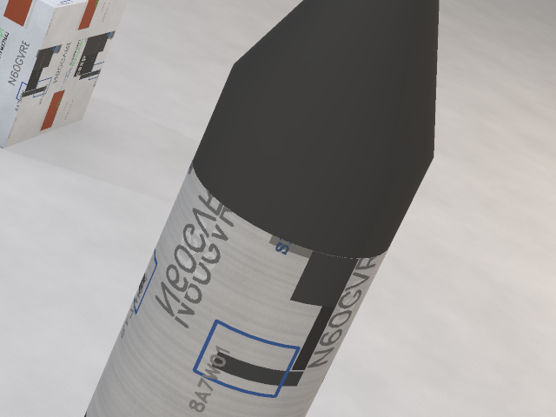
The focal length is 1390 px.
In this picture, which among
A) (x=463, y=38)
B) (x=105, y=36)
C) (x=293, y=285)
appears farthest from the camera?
(x=463, y=38)

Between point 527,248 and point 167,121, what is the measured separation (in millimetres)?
281

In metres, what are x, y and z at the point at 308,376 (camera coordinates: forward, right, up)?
(0.489, 0.011, -0.059)

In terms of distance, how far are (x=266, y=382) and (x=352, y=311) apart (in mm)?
39

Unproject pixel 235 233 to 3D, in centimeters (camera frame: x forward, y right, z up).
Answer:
(46.0, -1.4, -0.8)

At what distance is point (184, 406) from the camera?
1.583 feet

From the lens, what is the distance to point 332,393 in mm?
702

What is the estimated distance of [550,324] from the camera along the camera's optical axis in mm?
902

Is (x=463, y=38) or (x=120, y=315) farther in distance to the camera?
(x=463, y=38)

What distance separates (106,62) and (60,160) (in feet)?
0.65

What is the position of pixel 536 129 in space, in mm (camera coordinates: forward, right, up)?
(1327, 247, 76)

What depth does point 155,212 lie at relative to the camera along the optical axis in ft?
2.65

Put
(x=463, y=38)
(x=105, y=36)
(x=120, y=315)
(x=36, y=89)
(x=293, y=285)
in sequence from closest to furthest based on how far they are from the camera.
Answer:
(x=293, y=285)
(x=120, y=315)
(x=36, y=89)
(x=105, y=36)
(x=463, y=38)

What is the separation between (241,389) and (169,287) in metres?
0.04

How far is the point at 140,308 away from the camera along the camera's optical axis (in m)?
0.49

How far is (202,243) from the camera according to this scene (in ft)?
1.53

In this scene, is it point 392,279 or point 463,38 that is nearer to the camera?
point 392,279

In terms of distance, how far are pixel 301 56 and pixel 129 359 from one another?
0.421 feet

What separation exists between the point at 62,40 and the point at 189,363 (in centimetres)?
36.6

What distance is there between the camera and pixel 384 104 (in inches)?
17.57

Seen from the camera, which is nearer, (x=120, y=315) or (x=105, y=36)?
(x=120, y=315)

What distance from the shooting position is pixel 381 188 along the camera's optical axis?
455 mm

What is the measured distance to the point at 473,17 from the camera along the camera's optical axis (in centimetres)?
167.1
